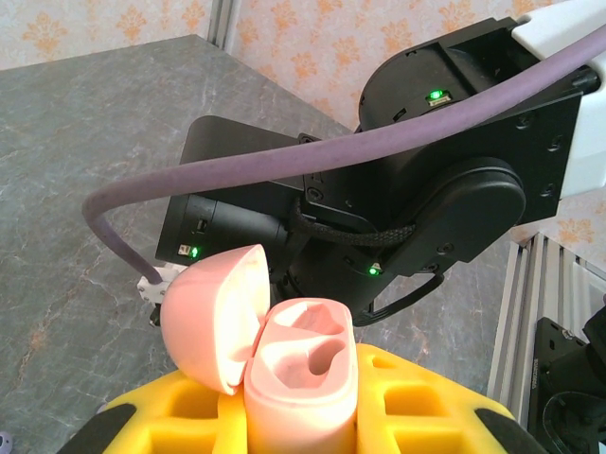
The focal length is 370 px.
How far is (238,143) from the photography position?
154 millimetres

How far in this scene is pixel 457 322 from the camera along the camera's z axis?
1.457ft

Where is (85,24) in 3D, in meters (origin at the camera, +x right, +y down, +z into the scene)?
(-0.314, -0.301, 0.545)

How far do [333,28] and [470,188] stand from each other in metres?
0.642

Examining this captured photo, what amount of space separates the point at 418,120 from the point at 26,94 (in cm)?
54.5

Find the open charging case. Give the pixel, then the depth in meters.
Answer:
(300,364), 0.075 meters

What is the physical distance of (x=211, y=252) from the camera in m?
0.160

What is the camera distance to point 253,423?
0.212 ft

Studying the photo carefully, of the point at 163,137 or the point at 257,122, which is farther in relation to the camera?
the point at 257,122

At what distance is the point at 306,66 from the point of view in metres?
0.725

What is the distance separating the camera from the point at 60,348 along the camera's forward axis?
0.939 feet

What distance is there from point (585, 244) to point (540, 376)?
0.324m

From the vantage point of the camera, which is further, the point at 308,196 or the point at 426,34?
the point at 426,34

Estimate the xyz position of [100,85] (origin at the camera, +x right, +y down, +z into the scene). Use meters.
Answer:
(-0.282, -0.203, 0.527)

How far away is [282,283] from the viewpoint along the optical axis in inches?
8.40

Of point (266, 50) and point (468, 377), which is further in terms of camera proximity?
point (266, 50)

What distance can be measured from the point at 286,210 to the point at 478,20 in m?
0.560

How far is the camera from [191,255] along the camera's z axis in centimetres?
16.0
